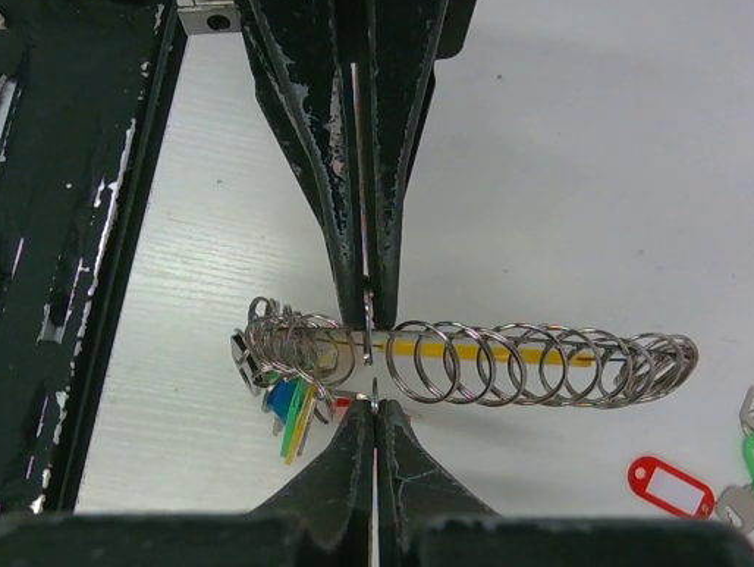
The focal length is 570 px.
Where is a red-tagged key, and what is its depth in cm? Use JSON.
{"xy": [656, 482], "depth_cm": 29.7}
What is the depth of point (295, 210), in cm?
29.9
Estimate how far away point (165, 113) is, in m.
0.299
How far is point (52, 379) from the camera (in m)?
0.270
